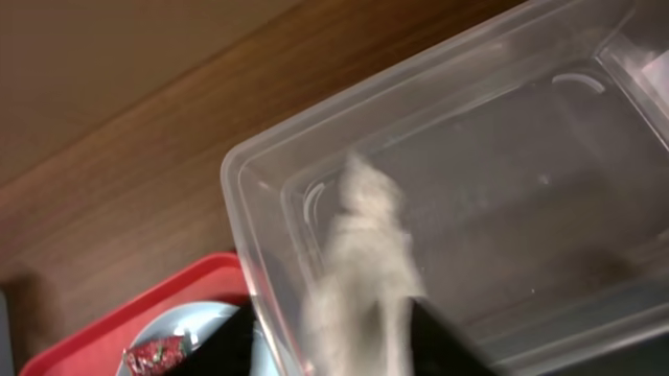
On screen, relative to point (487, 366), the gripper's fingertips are higher.
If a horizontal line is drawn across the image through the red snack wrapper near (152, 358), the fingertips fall above it.
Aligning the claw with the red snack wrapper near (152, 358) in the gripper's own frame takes 16cm left and 20cm down.
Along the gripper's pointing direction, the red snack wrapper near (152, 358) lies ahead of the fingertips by 14cm.
